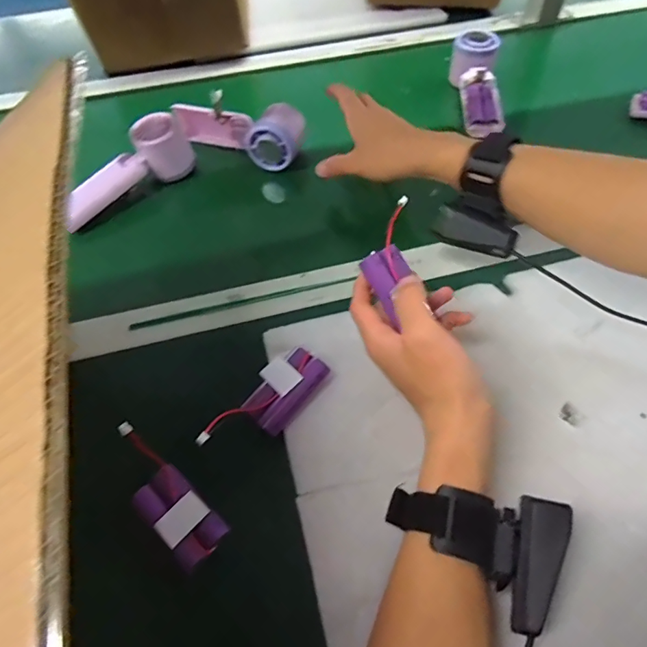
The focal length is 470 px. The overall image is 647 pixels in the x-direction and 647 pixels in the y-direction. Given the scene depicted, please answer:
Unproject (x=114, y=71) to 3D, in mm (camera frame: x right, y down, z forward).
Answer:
(-295, -356, 664)

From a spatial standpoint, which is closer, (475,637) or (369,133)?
(475,637)

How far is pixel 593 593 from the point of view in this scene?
0.283 meters

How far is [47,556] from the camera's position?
109 mm

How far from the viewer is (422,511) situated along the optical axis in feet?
0.862

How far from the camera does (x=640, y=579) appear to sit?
0.941ft

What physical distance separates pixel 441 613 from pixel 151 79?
719mm

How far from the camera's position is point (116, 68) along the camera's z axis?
66.2 cm

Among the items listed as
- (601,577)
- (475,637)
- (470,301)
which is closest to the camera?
(475,637)

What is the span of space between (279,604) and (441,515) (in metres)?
0.285

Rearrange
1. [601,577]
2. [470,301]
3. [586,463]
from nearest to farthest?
1. [601,577]
2. [586,463]
3. [470,301]

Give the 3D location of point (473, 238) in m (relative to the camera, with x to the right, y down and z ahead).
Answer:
(0.124, -0.071, 0.390)

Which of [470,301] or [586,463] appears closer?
[586,463]

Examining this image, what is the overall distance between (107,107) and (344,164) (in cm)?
39.3

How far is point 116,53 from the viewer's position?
0.650 metres

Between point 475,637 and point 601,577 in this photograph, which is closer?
point 475,637

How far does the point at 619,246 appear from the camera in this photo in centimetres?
32.9

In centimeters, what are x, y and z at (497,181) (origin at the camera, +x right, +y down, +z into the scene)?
(13.7, -11.2, 37.0)

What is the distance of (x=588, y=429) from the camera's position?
346 mm

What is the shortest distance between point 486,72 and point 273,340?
462mm

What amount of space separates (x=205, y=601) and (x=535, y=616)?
0.287m

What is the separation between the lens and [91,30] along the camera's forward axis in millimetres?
631

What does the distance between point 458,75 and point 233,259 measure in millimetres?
378
